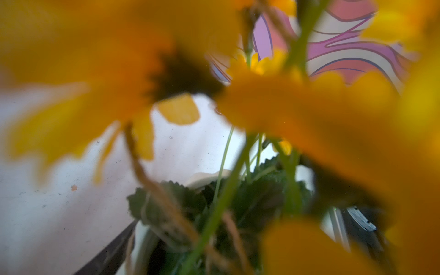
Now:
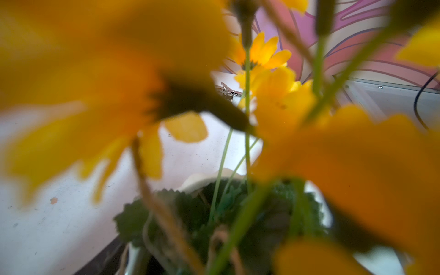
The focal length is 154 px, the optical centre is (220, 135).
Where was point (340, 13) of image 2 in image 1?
[325, 42]
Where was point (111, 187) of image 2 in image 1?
[122, 180]
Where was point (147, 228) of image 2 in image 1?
moved
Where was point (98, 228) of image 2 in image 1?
[114, 212]
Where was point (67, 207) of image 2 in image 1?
[86, 194]
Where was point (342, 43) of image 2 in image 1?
[325, 66]
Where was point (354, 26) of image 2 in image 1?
[336, 54]
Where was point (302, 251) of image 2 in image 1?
on the gripper
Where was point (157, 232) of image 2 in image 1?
moved
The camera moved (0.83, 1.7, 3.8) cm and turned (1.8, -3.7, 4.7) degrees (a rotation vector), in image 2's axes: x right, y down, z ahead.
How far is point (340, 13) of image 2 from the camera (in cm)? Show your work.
In image 1: (325, 42)
Lens distortion: small, but non-square pixels can throw off triangulation
Estimated depth: about 30.5 cm
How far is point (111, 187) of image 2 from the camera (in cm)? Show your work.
In image 1: (122, 180)
Lens distortion: small
Corrected for the turn = (122, 180) rotated by (-1.8, 3.7, -4.7) degrees = (139, 191)
Disparity in x = 139 - 111 = 28 px
Pixels from centre = 139 - 220 = -81 px
Depth = (focal length * move right - pixels from centre * move ahead) / disparity = (154 * 0.83 - (-81) * 3.8) / 28 = (127.82 - (-307.8)) / 28 = 435.62 / 28 = 15.6 cm
